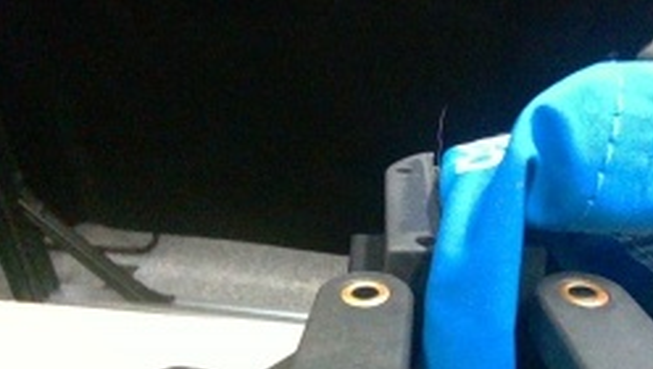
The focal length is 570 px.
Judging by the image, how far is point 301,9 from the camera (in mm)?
1225

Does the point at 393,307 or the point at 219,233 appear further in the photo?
the point at 219,233

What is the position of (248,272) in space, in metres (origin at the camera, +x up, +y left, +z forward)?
(-0.242, 0.207, 1.595)

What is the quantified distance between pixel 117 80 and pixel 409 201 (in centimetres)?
144.1

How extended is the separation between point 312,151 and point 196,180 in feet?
1.099

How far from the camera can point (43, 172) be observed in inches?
61.02

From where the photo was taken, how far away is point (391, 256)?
84mm

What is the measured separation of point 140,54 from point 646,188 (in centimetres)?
141.1

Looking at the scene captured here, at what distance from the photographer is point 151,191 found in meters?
1.568

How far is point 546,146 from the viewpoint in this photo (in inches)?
2.92

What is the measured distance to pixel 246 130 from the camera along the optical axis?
4.601ft

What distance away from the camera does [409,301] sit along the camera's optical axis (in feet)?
0.240

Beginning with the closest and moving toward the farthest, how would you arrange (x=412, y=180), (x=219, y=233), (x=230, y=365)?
1. (x=412, y=180)
2. (x=230, y=365)
3. (x=219, y=233)

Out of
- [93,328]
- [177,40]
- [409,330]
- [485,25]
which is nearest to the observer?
[409,330]

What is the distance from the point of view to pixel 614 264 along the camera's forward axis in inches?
3.35

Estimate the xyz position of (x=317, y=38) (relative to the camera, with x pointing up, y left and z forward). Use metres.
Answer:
(0.317, 0.016, 1.245)

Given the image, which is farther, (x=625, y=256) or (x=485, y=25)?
(x=485, y=25)

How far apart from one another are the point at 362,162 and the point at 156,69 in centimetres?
52.7

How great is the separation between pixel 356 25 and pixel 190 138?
518 mm

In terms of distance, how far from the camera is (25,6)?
4.499ft

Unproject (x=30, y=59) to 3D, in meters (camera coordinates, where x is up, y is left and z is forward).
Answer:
(0.300, 0.703, 1.436)

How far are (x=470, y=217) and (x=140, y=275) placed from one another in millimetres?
1658

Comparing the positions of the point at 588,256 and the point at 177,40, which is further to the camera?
the point at 177,40
